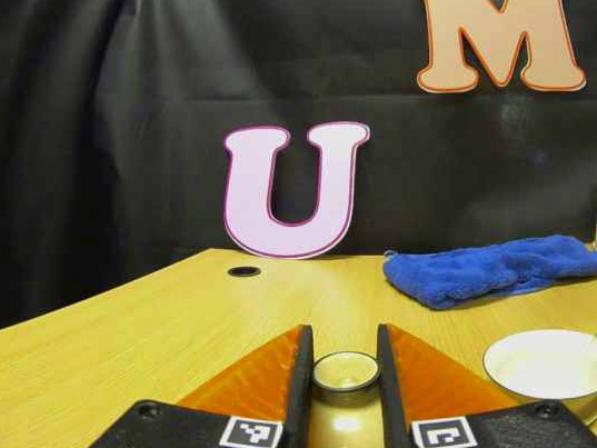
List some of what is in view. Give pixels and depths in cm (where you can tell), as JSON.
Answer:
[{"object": "teacup lid", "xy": [342, 431]}, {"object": "blue cloth", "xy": [498, 268], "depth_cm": 44.1}, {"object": "wooden table", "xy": [137, 345], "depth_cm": 32.9}]

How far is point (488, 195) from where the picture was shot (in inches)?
26.99

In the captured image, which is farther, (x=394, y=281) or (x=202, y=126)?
(x=202, y=126)

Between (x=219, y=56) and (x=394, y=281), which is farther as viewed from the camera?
(x=219, y=56)

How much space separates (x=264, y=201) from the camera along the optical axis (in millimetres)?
747

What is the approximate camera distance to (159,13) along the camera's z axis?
2.410ft

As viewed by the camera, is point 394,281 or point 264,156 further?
point 264,156

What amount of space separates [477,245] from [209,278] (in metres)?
0.559

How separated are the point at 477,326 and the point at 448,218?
415mm

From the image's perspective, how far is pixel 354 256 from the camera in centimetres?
74.7

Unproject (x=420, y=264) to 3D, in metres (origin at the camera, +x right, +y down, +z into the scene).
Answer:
(0.186, 0.075, 0.526)

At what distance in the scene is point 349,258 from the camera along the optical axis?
72.7 cm

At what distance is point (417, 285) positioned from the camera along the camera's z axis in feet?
1.516

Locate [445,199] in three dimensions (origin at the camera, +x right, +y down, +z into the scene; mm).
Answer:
(312, -54, 713)

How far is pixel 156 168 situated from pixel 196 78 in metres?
0.266

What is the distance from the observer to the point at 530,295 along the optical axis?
0.412m

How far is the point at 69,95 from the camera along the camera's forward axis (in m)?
0.639

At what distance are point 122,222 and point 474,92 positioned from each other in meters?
0.850
